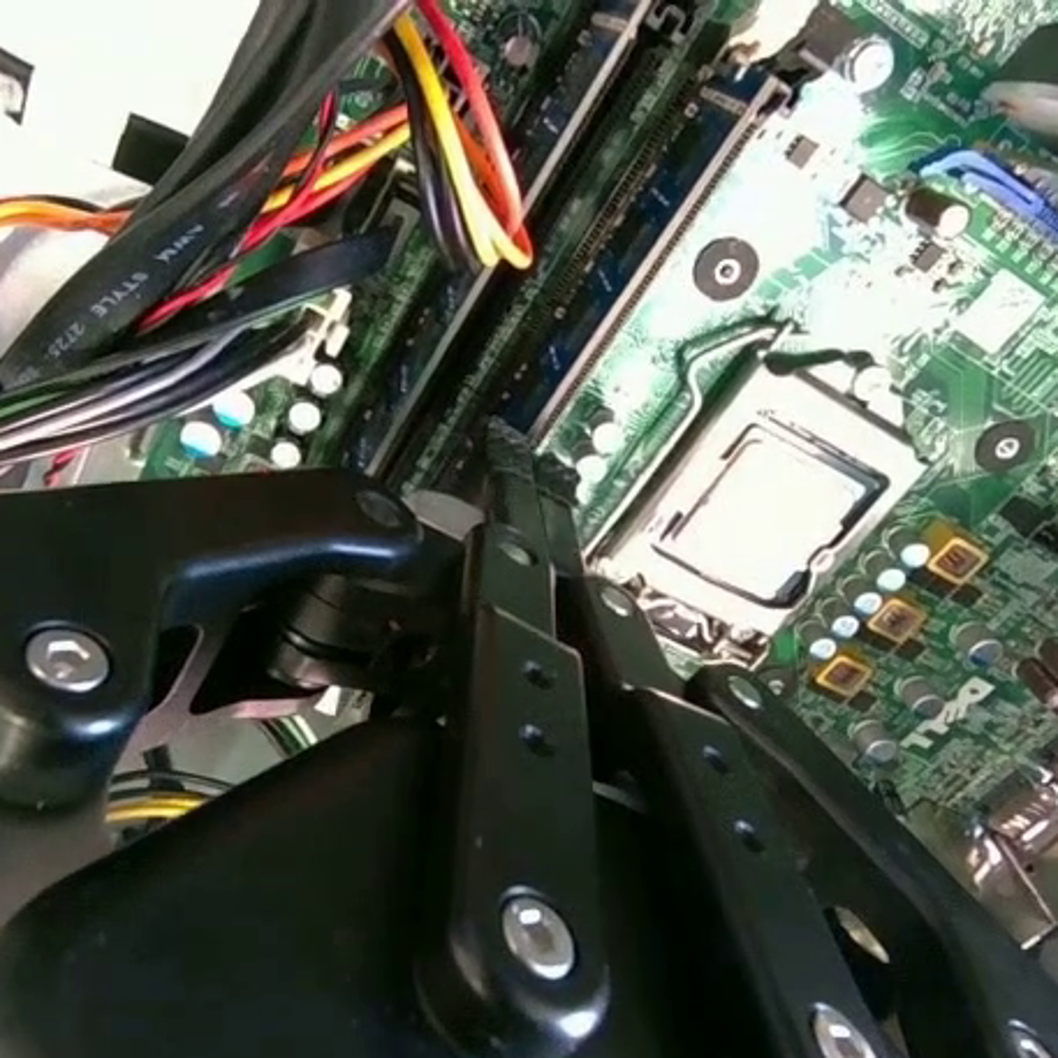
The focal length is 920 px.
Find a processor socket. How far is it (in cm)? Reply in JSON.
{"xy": [758, 512], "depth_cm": 19.1}
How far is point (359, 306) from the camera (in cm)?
16.3
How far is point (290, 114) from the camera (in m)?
0.092
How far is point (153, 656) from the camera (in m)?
0.076
